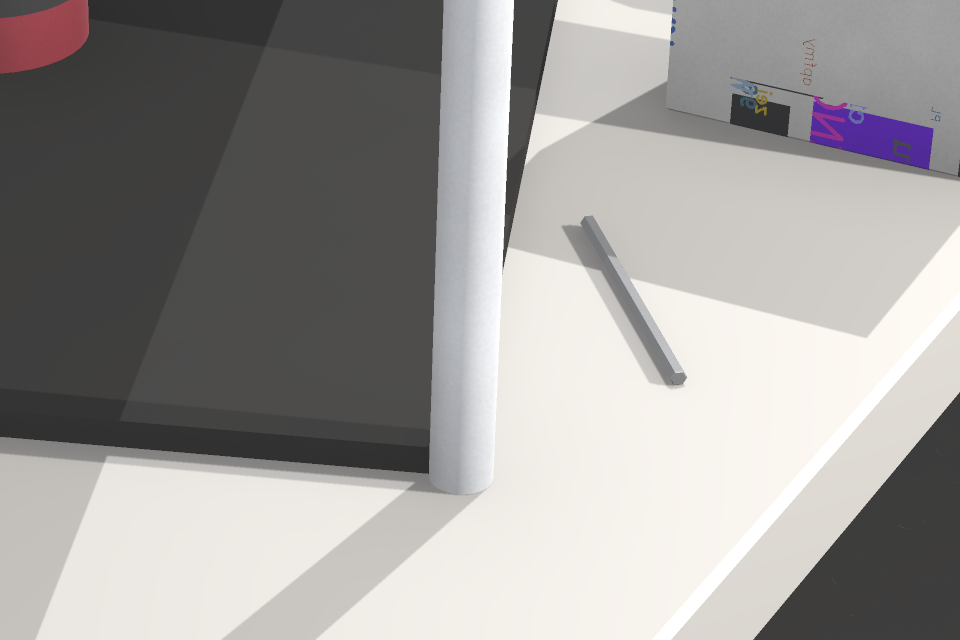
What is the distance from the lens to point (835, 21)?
751mm

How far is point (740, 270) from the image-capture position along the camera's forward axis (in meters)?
0.712

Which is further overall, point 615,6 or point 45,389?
point 615,6

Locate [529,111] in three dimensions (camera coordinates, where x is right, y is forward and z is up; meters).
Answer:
(0.012, 0.764, 0.051)

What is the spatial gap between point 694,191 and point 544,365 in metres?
0.091

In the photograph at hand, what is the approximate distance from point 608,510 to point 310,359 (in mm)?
76

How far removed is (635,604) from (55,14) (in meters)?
0.257

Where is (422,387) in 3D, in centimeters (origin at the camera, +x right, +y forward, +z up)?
(-1.2, 65.0, -1.4)

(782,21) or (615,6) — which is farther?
(615,6)

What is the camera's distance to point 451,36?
1.899ft

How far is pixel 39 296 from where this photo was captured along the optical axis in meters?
0.677

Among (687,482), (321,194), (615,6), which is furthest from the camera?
(615,6)

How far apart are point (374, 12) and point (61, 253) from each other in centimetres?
14.9

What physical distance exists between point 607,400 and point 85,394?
0.360 ft

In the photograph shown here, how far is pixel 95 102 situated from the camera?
2.494 ft

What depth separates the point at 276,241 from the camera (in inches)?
27.66

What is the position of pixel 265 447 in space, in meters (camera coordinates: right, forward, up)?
(-0.044, 0.634, -0.026)

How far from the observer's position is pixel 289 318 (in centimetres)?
67.3

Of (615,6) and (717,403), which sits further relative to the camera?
(615,6)

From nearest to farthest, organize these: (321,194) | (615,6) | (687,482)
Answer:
1. (687,482)
2. (321,194)
3. (615,6)

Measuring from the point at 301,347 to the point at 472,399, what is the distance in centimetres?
6.0

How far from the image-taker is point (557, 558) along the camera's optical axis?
1.998ft

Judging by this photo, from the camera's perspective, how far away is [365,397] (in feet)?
2.119
